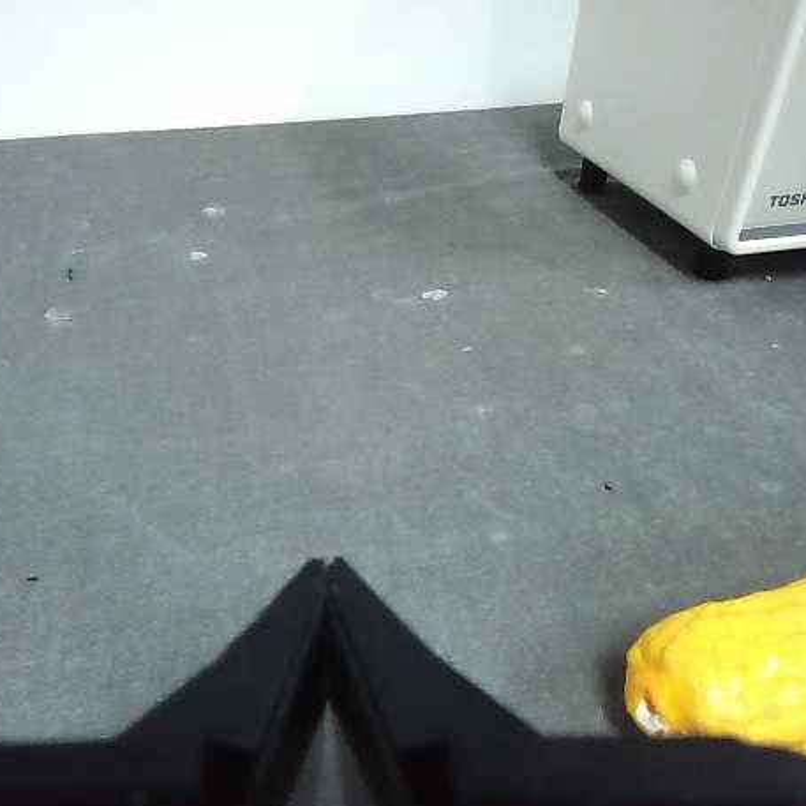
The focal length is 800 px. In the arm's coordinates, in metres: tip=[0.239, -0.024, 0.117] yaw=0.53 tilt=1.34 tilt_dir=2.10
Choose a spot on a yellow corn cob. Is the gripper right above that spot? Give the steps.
Yellow corn cob: at (773, 669)
Going straight down, the gripper lands: below the image
Offset right in the image ≈ 0.110 m
Offset up in the image ≈ 0.046 m
Image right, in the arm's axes = (cos(yaw), sin(yaw)) = (cos(0.53), sin(0.53)) = (0.863, 0.506)
Image up, in the arm's axes = (-sin(yaw), cos(yaw)) = (-0.506, 0.863)
Move = offset right × image right + offset up × image up = 0.110 × (0.863, 0.506) + 0.046 × (-0.506, 0.863) = (0.072, 0.095) m
Target = tip + move = (0.239, -0.024) + (0.072, 0.095) = (0.311, 0.071) m
Distance to move = √(0.072² + 0.095²) = 0.119 m
Lined up (within 0.02 m)? 0.119 ≥ 0.02, so no
